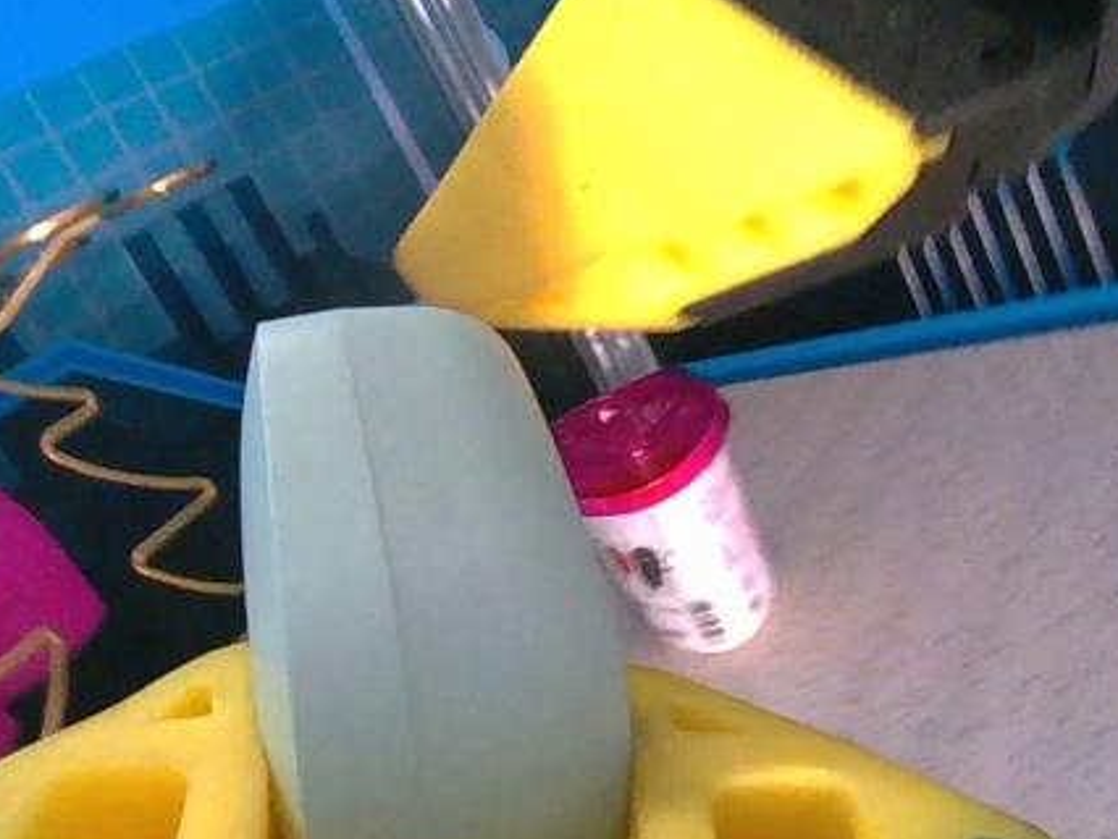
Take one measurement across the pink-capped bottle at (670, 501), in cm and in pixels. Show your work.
Actual size ≈ 13.1 cm
Opposite edges: (627, 384), (726, 652)
Size in pixels = sqrt((726 - 627)^2 + (652 - 384)^2) = 286 px
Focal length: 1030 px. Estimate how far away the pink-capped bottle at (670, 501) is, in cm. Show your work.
Distance from the camera = focal length * actual size / size in pixels = 1030 * 13.1 / 286 = 47.2 cm
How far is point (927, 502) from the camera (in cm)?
49.2
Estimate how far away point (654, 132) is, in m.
0.132
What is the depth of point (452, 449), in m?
0.077
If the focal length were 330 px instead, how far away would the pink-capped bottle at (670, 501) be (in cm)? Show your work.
Distance from the camera = focal length * actual size / size in pixels = 330 * 13.1 / 286 = 15.1 cm
